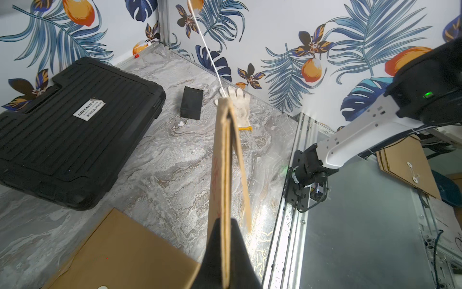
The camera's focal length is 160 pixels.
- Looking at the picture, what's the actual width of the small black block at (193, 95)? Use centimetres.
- I'd say 6.8 centimetres.
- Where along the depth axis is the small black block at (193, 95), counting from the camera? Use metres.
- The small black block at (193, 95) sits about 0.589 metres away.
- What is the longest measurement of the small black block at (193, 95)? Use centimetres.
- About 10.8 centimetres, I think.
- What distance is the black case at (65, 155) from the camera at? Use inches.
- It's 13.8 inches away.
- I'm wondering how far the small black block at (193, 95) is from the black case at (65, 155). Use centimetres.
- Just about 37.6 centimetres.
